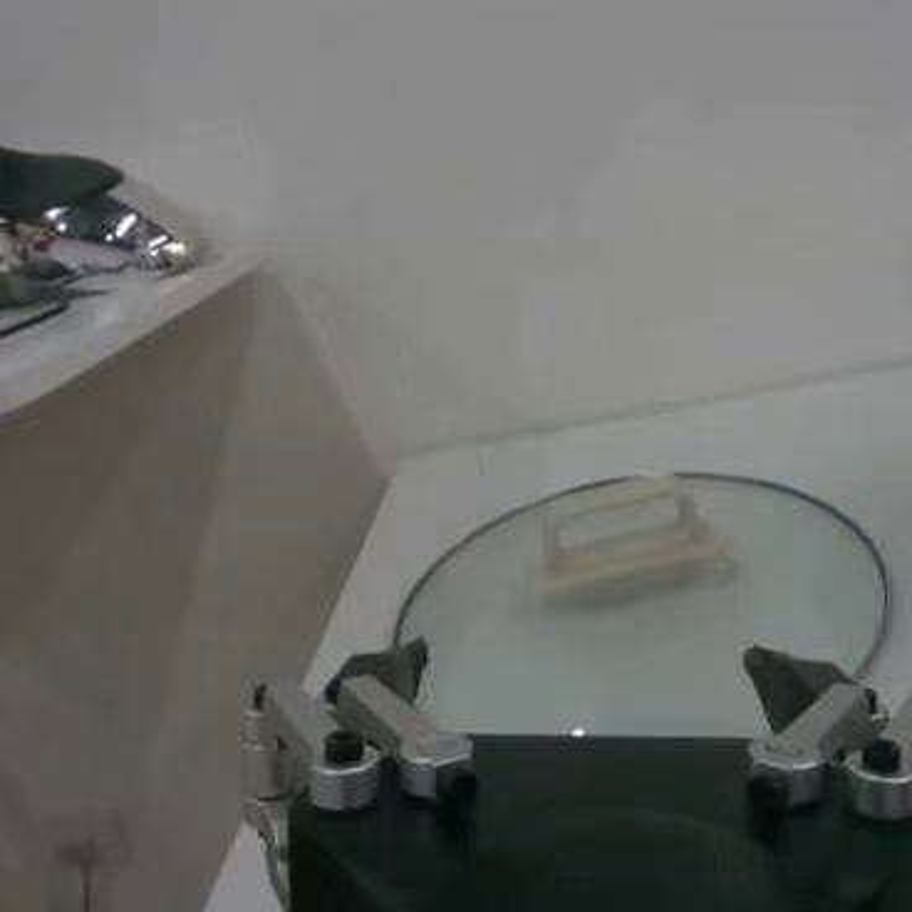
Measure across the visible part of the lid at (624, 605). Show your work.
True size ≈ 28.0 cm
Opposite edges: (405, 605), (885, 605)
Size in pixels = 885 − 405 = 480 px
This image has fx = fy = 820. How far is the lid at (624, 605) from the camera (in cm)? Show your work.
Distance from the camera = focal length × true size / size in pixels = 820 × 28.0 / 480 = 47.8 cm
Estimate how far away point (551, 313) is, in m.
0.686
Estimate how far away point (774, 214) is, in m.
0.649
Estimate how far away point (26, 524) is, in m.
0.777
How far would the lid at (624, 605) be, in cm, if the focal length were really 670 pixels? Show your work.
Distance from the camera = focal length × true size / size in pixels = 670 × 28.0 / 480 = 39.1 cm
